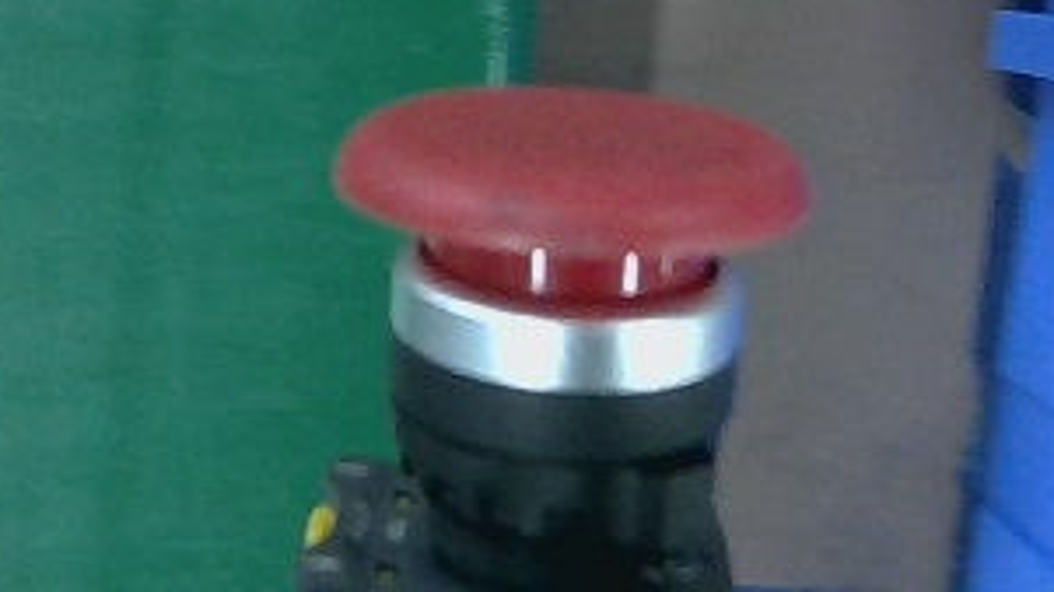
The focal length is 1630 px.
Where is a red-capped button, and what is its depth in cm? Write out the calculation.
Pixel: (548, 194)
Edges: (344, 197), (807, 197)
Apparent size = 807 - 344 = 463 px
Actual size ≈ 4.1 cm
Distance from the camera = focal length · actual size / apparent size = 1630 · 4.1 / 463 = 14.4 cm
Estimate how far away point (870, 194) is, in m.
0.387
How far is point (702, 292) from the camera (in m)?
0.143
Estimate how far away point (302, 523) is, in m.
0.317
